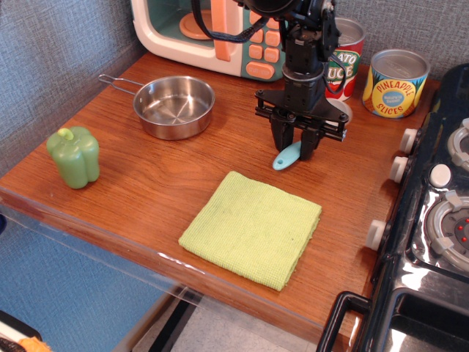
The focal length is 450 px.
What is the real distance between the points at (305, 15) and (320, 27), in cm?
2.6
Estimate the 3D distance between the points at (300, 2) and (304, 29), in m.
0.042
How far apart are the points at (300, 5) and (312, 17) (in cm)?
4.6
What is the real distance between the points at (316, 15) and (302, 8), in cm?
4.9
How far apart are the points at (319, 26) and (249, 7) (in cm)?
7.3
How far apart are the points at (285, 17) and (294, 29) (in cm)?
5.0
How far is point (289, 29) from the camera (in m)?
0.374
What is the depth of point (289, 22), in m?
0.338
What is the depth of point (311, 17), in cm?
35.4
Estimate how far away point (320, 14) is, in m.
0.367
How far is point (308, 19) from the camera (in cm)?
35.5
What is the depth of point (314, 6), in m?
0.352
